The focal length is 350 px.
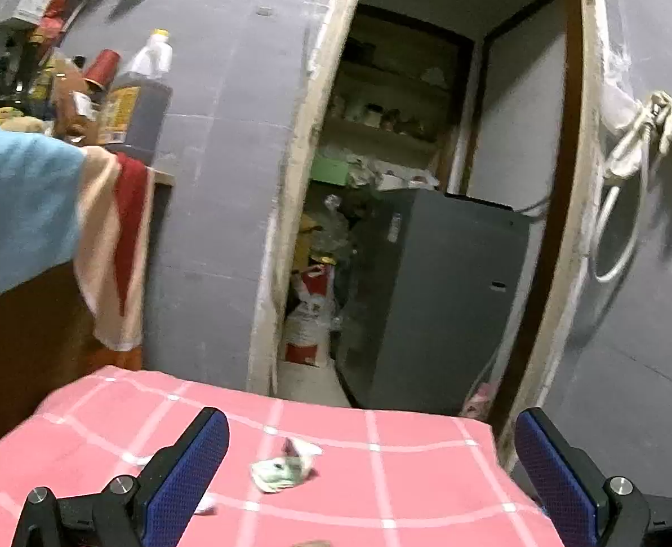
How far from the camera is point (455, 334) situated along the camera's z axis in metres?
1.136

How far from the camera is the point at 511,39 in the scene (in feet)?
4.547

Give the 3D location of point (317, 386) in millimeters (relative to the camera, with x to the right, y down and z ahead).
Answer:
(-85, 480, 1432)

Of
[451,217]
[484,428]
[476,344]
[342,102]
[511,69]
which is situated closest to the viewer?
[484,428]

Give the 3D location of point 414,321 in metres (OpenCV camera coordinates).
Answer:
(0.256, 0.153, 1.097)

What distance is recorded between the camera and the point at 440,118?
1.898 meters

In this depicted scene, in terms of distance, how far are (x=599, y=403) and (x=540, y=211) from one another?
28.49 inches

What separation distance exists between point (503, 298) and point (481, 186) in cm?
70.9

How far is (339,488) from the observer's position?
0.826ft

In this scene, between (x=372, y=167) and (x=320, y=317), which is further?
(x=372, y=167)

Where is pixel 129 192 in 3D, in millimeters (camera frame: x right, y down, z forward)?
(-280, -117, 401)

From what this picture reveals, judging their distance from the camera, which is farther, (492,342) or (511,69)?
(511,69)

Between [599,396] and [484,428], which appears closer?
[484,428]

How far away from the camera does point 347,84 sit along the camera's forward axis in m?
1.810

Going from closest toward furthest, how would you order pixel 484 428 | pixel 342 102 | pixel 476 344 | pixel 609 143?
pixel 484 428 → pixel 609 143 → pixel 476 344 → pixel 342 102

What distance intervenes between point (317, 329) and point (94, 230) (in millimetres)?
1338

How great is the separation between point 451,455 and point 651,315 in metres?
0.691

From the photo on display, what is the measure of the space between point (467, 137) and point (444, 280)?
114.7cm

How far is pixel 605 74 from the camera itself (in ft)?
2.037

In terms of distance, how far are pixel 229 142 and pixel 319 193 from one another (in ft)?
3.781

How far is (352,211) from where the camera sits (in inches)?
63.13

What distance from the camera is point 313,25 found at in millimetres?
578

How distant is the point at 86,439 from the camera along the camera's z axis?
7.92 inches
